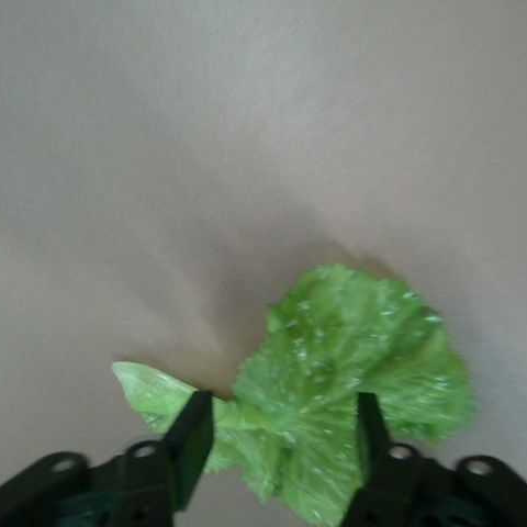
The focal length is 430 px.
Q1. up or down in the cam view to aim at the leaf at (x=339, y=363)
Return JSON.
A1. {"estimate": "up"}

Q2. Depth of the leaf at (x=339, y=363) from the viewer (cm)? Return JSON.
A2. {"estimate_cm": 20}

